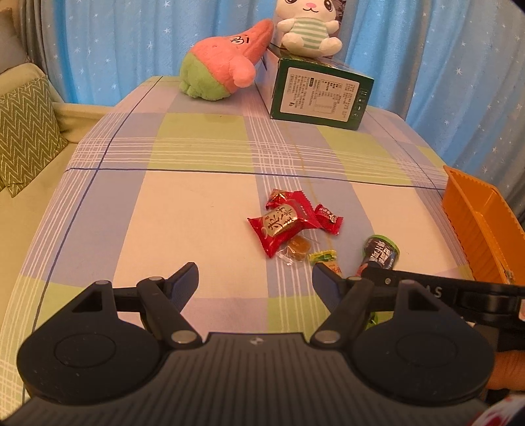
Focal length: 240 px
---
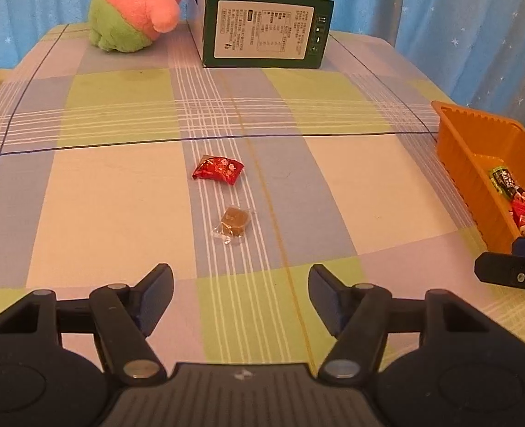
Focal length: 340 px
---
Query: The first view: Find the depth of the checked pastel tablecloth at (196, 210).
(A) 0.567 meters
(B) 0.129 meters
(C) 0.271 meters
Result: C
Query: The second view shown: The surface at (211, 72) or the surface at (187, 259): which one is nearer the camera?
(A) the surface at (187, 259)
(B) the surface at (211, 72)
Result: A
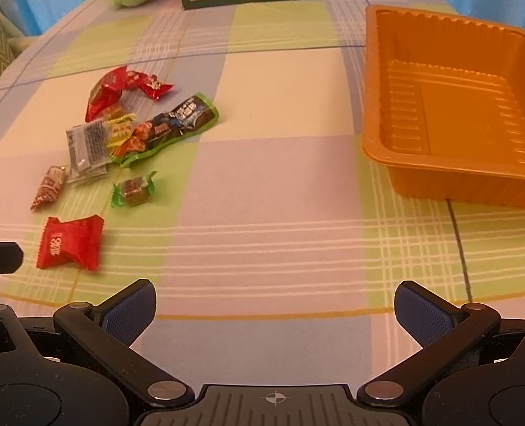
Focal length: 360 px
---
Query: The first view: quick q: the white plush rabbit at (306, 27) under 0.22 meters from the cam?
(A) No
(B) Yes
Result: A
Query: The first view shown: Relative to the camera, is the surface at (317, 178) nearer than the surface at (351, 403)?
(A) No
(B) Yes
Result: A
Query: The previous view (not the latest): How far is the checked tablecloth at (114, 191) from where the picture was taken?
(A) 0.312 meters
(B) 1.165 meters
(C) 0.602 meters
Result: A
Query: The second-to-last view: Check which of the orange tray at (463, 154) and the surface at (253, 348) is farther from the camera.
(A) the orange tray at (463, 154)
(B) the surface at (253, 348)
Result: A
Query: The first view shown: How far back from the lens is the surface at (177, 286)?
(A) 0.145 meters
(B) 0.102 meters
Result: B
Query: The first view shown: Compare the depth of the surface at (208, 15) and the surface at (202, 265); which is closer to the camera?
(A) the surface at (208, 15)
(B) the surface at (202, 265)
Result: B
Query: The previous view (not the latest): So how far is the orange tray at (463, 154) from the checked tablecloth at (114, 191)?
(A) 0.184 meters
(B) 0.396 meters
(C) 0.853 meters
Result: B
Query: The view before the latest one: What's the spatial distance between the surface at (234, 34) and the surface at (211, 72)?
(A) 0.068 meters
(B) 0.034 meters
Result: A
